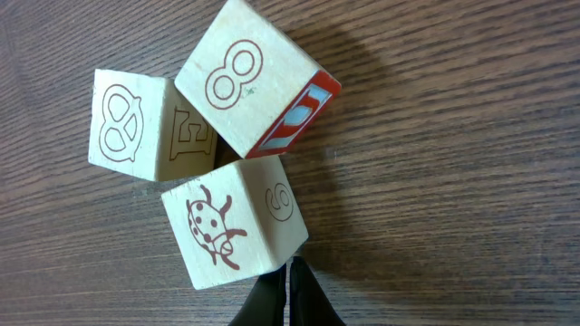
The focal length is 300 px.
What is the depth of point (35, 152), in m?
0.152
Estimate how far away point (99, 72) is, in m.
0.090
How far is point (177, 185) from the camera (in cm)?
12.0
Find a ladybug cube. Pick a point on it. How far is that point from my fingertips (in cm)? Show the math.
Where the fingertips would meet: at (286, 270), depth ≈ 9.5 cm
Ladybug cube: at (238, 226), depth ≈ 7.7 cm
Forward = object depth - fingertip depth = 7.7 - 9.5 = -1.8 cm
Right of the fingertips ≈ -1.2 cm
Down from the fingertips ≈ -1.8 cm
Straight-line distance = sqrt(forward^2 + right^2 + down^2) = sqrt((-1.8)^2 + (-1.2)^2 + (-1.8)^2) = 2.8 cm
